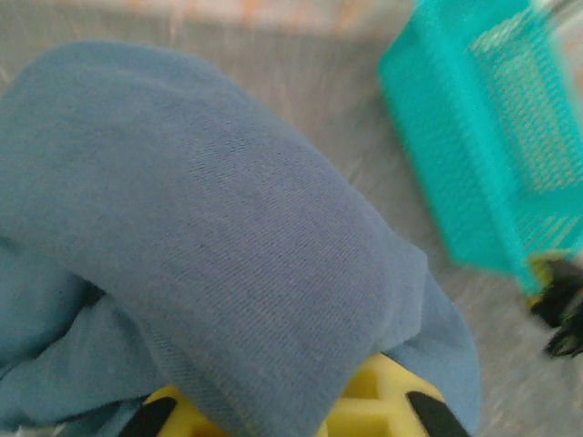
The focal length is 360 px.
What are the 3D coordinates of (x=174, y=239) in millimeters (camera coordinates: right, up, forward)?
(-20, -4, 64)

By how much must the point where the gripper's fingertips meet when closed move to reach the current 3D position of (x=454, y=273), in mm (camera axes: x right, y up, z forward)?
(229, -40, 397)

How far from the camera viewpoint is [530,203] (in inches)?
20.78

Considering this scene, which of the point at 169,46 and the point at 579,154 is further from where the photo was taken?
the point at 579,154

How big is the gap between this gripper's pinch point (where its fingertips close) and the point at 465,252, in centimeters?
40.5

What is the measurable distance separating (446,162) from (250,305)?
400mm

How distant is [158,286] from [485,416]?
53.7 centimetres

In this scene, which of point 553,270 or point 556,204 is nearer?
point 553,270

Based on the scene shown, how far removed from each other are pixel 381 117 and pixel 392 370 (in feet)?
1.605

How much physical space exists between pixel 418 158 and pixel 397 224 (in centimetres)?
8.9

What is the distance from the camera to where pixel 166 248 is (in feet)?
0.209

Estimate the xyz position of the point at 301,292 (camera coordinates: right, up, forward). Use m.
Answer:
(0.002, -0.013, 0.062)

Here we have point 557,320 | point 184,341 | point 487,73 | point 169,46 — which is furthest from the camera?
point 487,73

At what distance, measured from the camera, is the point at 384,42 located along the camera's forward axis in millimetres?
554

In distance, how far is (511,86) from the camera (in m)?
0.534

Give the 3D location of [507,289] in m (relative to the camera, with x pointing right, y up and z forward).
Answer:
(0.322, -0.103, 0.519)

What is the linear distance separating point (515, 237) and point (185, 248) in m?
0.391

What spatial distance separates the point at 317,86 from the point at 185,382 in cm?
47.7

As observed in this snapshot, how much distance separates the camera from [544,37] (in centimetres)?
48.3

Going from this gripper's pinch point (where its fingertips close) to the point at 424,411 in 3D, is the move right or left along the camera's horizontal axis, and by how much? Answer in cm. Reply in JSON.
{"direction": "right", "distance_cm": 2.1}

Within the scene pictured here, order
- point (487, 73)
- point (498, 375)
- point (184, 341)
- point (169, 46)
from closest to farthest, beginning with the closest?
point (184, 341), point (169, 46), point (498, 375), point (487, 73)

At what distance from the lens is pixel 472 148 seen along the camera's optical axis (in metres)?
0.359

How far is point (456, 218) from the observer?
0.426 metres

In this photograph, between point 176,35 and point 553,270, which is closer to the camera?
point 553,270

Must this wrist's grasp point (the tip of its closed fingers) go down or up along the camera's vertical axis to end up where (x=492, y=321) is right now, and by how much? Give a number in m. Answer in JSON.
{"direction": "down", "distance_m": 0.108}

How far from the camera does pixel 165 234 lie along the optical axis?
0.065 m

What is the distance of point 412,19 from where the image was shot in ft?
1.209
